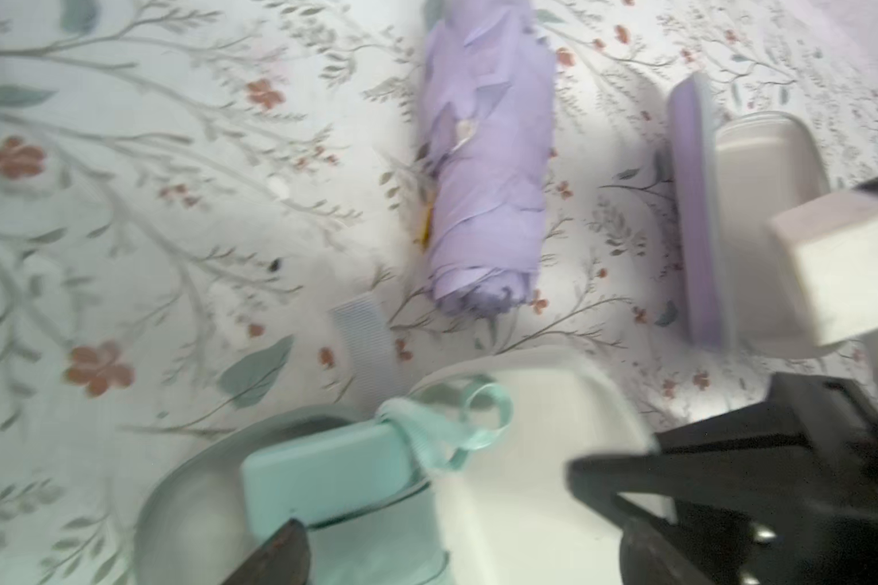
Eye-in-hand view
The lilac umbrella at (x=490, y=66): how far in front of the fingers, along the direction the hand points? -> The forward distance from the fingertips along the gripper's pointing direction to the lilac umbrella is 14.0 cm.
Are you pointing at the lilac umbrella closely enough that the miss is under 5 cm? -> no
